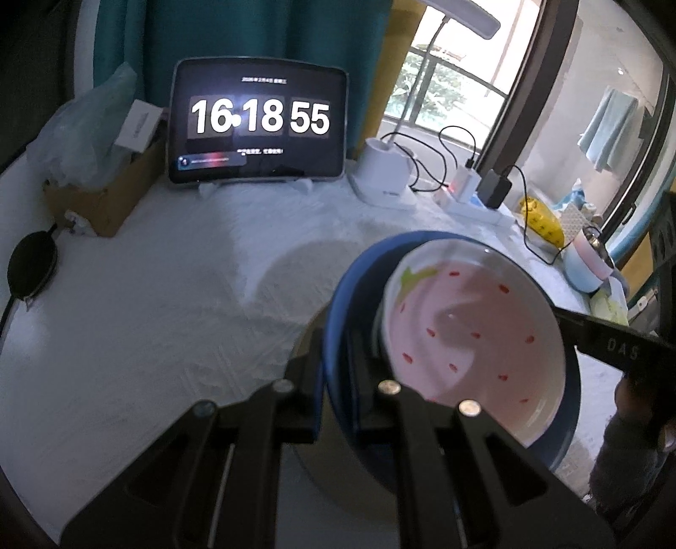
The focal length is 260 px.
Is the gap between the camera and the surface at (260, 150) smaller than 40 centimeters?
Yes.
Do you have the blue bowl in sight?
Yes.
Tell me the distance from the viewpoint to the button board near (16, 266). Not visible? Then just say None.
None
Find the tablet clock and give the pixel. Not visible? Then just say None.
(258, 123)
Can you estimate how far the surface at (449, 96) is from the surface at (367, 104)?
~186.9 centimeters.
